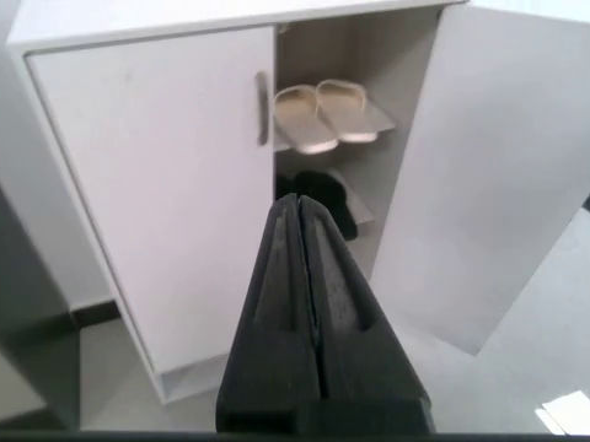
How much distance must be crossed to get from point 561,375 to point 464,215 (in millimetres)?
643

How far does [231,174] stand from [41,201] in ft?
1.53

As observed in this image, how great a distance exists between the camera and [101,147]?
453 mm

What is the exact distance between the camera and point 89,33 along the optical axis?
37.5cm

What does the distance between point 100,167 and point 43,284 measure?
513 millimetres

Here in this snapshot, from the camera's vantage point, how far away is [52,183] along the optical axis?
2.442 ft

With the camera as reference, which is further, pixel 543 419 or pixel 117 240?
pixel 543 419

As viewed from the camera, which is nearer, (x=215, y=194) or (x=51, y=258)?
(x=215, y=194)

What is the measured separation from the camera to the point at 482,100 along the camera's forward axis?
1.903 ft

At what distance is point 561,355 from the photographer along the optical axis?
3.506 ft

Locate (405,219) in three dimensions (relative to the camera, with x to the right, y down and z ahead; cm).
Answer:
(20.0, -0.3, 74.9)

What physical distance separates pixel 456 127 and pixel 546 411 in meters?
0.75

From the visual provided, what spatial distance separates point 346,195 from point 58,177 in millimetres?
570

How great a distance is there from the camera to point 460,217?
27.28 inches

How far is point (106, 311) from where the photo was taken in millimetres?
1006

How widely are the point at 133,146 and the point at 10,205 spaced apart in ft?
1.48

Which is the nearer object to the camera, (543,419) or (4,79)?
(4,79)

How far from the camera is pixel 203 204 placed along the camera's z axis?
56.4 cm

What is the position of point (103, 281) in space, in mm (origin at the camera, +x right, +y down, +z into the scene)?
(-473, 150, 953)

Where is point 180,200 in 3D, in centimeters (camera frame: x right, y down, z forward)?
(-15.9, -2.8, 54.3)

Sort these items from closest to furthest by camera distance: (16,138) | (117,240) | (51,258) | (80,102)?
(80,102) → (117,240) → (16,138) → (51,258)

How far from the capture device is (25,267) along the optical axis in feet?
2.45

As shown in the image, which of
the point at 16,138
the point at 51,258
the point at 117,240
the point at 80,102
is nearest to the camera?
the point at 80,102
